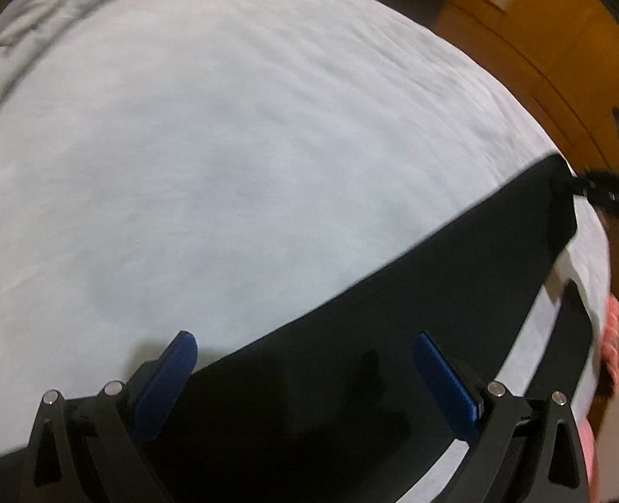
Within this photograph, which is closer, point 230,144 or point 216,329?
point 216,329

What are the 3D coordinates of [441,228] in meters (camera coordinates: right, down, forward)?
(0.114, -0.020, 0.207)

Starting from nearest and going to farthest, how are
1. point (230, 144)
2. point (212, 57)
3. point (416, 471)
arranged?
point (416, 471) < point (230, 144) < point (212, 57)

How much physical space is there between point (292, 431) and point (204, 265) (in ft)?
0.38

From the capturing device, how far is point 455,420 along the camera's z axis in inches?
2.61

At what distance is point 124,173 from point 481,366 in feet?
1.05

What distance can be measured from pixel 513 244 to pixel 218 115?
310 millimetres

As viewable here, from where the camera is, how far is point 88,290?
134mm

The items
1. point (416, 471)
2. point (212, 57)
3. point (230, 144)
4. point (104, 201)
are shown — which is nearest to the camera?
point (416, 471)

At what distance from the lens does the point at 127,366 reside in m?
0.12

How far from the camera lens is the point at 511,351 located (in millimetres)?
162

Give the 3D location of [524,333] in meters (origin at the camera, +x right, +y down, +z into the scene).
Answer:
(0.195, 0.071, 0.170)

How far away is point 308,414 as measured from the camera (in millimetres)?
125

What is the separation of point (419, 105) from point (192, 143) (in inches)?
10.94

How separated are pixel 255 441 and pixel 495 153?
41.5 centimetres

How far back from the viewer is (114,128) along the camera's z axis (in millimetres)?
191

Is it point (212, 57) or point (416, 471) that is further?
point (212, 57)

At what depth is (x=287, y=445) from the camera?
4.51 inches

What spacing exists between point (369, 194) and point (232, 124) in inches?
5.47

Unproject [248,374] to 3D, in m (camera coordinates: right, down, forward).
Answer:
(-0.034, 0.067, 0.131)

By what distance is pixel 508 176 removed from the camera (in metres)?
0.27

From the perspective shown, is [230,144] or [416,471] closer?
[416,471]

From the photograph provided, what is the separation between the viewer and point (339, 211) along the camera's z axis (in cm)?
19.8
